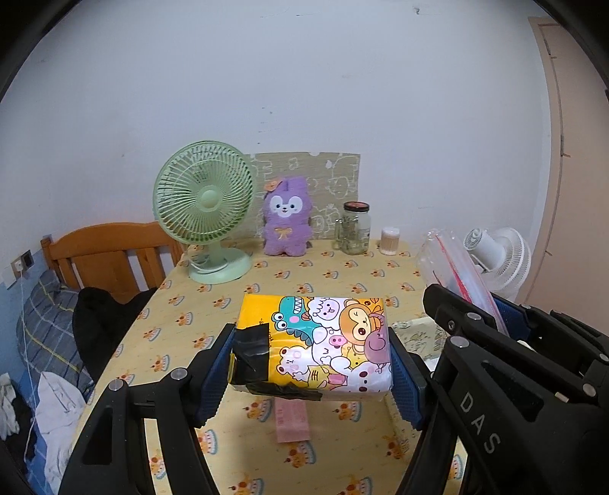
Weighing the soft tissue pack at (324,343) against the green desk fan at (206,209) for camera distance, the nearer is the soft tissue pack.
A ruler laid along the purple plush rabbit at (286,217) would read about 0.22 meters.
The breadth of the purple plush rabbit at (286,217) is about 0.13 meters.
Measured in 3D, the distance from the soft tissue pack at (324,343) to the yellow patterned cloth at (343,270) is 0.49 meters.
